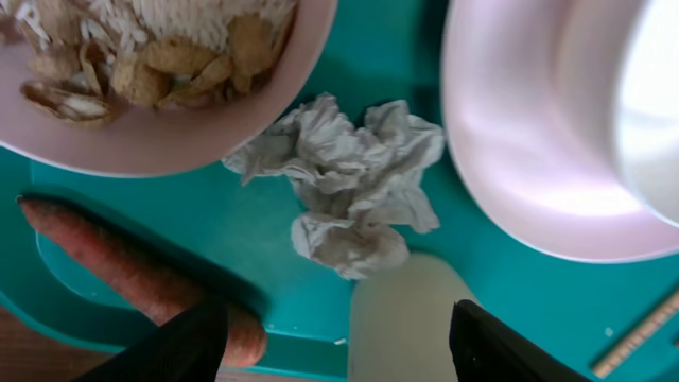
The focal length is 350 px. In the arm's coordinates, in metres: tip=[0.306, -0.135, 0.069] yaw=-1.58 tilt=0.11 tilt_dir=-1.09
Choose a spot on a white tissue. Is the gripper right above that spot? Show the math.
White tissue: pixel (352, 168)
Going straight down, the gripper lands at: (329, 239)
Error right in the picture ≈ 0.010 m
Error up in the picture ≈ 0.026 m
Picture right, in the arm's axes = (cos(yaw), sin(yaw)) = (cos(-1.58), sin(-1.58)) = (-0.009, -1.000)
Picture up, in the arm's axes = (-sin(yaw), cos(yaw)) = (1.000, -0.009)
Move = error right · picture right + error up · picture up = 0.010 · (-0.009, -1.000) + 0.026 · (1.000, -0.009) = (0.026, -0.010) m
Goal = tip + move = (0.306, -0.135) + (0.026, -0.010) = (0.332, -0.145) m
Length of the move = √(0.026² + (-0.010)²) = 0.028 m
Lined up (within 0.02 m)? 0.028 ≥ 0.02, so no
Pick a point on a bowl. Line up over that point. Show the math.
Bowl: pixel (154, 143)
Going straight down, the gripper lands at: (329, 239)
Error right in the picture ≈ -0.055 m
Error up in the picture ≈ 0.038 m
Picture right, in the arm's axes = (cos(yaw), sin(yaw)) = (cos(-1.58), sin(-1.58)) = (-0.009, -1.000)
Picture up, in the arm's axes = (-sin(yaw), cos(yaw)) = (1.000, -0.009)
Move = error right · picture right + error up · picture up = -0.055 · (-0.009, -1.000) + 0.038 · (1.000, -0.009) = (0.038, 0.055) m
Goal = tip + move = (0.306, -0.135) + (0.038, 0.055) = (0.344, -0.080) m
Length of the move = √(0.038² + 0.055²) = 0.067 m
Lined up already (within 0.02 m)? 0.067 ≥ 0.02, so no
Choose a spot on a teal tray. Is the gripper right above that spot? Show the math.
Teal tray: pixel (559, 298)
Going straight down, the gripper lands at: (329, 239)
Error right in the picture ≈ 0.137 m
Error up in the picture ≈ -0.065 m
Picture right, in the arm's axes = (cos(yaw), sin(yaw)) = (cos(-1.58), sin(-1.58)) = (-0.009, -1.000)
Picture up, in the arm's axes = (-sin(yaw), cos(yaw)) = (1.000, -0.009)
Move = error right · picture right + error up · picture up = 0.137 · (-0.009, -1.000) + (-0.065) · (1.000, -0.009) = (-0.066, -0.136) m
Goal = tip + move = (0.306, -0.135) + (-0.066, -0.136) = (0.240, -0.271) m
Length of the move = √((-0.066)² + (-0.136)²) = 0.151 m
Lined up (within 0.02 m)? 0.151 ≥ 0.02, so no
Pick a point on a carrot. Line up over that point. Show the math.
Carrot: pixel (150, 284)
Going straight down, the gripper lands at: (329, 239)
Error right in the picture ≈ -0.079 m
Error up in the picture ≈ -0.032 m
Picture right, in the arm's axes = (cos(yaw), sin(yaw)) = (cos(-1.58), sin(-1.58)) = (-0.009, -1.000)
Picture up, in the arm's axes = (-sin(yaw), cos(yaw)) = (1.000, -0.009)
Move = error right · picture right + error up · picture up = -0.079 · (-0.009, -1.000) + (-0.032) · (1.000, -0.009) = (-0.031, 0.079) m
Goal = tip + move = (0.306, -0.135) + (-0.031, 0.079) = (0.275, -0.056) m
Length of the move = √((-0.031)² + 0.079²) = 0.085 m
Lined up already (within 0.02 m)? 0.085 ≥ 0.02, so no
